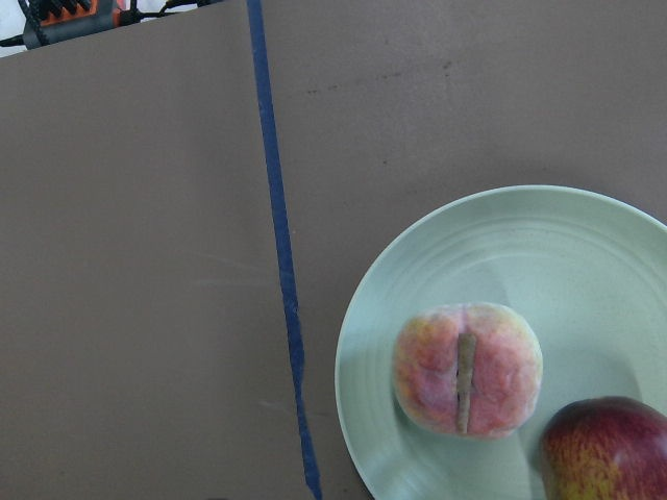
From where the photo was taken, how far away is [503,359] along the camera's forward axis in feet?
0.76

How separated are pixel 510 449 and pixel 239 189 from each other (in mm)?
245

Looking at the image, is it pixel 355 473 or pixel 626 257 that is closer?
pixel 626 257

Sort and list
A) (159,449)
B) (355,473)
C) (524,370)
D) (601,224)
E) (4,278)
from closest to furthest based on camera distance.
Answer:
(524,370)
(601,224)
(355,473)
(159,449)
(4,278)

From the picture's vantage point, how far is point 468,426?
0.788 ft

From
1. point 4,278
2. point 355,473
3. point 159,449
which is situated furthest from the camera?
point 4,278

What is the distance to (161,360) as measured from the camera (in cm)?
34.5

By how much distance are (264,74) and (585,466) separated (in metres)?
0.31

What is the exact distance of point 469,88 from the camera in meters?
0.32

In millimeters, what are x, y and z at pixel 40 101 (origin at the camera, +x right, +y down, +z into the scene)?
(-228, -114, 372)

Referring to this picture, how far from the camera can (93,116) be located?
0.36 m

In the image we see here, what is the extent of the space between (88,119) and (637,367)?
0.41 meters

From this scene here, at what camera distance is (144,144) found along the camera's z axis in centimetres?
35.5

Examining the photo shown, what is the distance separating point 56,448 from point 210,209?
211mm

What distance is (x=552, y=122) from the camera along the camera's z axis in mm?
307

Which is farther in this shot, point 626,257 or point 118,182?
point 118,182

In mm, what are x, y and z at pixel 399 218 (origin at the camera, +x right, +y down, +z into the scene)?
(43, -20, 321)

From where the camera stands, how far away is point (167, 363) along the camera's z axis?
13.53 inches

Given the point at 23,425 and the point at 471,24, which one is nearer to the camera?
the point at 471,24

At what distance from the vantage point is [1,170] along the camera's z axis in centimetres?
37.4

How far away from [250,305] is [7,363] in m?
0.20

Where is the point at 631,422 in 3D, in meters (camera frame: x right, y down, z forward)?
(0.145, 0.085, 0.235)

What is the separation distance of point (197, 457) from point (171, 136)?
229mm
